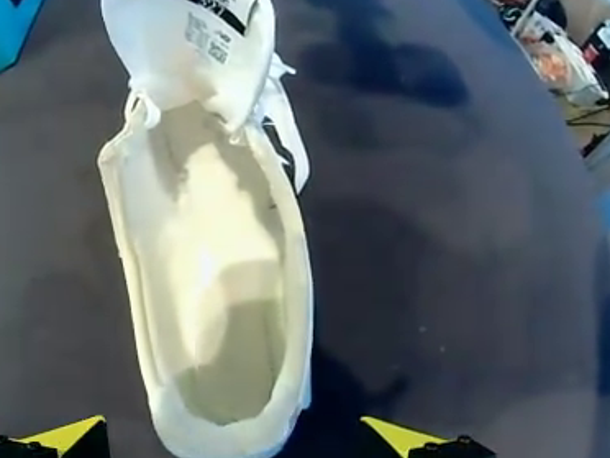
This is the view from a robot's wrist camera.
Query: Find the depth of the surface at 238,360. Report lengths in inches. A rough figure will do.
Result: approx. 8 inches
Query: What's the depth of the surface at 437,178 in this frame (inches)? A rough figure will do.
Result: approx. 11 inches
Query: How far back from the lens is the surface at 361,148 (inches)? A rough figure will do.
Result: approx. 10 inches
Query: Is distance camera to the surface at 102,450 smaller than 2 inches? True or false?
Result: false
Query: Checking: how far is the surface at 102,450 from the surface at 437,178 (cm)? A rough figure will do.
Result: approx. 28 centimeters
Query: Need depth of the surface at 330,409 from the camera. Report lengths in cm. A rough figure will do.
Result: approx. 20 centimeters
